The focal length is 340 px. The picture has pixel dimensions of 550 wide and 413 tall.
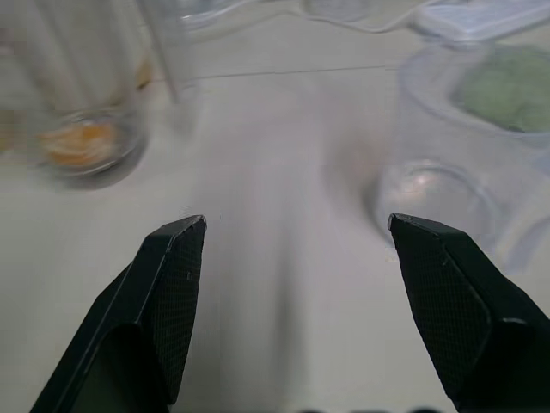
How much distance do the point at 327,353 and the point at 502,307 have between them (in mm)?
134

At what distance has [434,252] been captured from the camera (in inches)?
2.97

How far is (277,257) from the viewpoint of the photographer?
21.9 centimetres

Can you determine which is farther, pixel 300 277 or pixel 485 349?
pixel 300 277

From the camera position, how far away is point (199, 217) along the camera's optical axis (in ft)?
0.324

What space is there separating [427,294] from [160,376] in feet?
0.199

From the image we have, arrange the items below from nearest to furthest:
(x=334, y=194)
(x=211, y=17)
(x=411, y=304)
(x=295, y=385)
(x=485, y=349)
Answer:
(x=485, y=349) < (x=411, y=304) < (x=295, y=385) < (x=334, y=194) < (x=211, y=17)

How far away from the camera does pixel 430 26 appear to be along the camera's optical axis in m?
0.415

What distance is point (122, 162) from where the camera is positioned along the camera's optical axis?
29.2 cm

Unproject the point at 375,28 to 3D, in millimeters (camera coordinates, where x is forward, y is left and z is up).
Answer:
(436, -134, 229)

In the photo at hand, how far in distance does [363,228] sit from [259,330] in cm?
9.7

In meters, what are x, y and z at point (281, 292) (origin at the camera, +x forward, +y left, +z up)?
(0.203, -0.006, -0.052)

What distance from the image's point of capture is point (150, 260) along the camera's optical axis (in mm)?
68

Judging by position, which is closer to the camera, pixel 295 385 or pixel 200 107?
pixel 295 385

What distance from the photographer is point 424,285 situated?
0.263ft

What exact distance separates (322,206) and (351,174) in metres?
0.040

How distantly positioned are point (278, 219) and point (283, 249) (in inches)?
0.98

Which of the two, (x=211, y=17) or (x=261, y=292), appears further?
(x=211, y=17)

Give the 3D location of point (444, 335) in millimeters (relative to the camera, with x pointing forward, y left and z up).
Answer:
(71, -37, -27)

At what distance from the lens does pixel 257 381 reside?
17.2 centimetres

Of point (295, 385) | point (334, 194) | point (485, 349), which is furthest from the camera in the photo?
point (334, 194)

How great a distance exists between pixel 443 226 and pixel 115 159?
0.272m

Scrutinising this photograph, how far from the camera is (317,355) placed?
0.583 feet
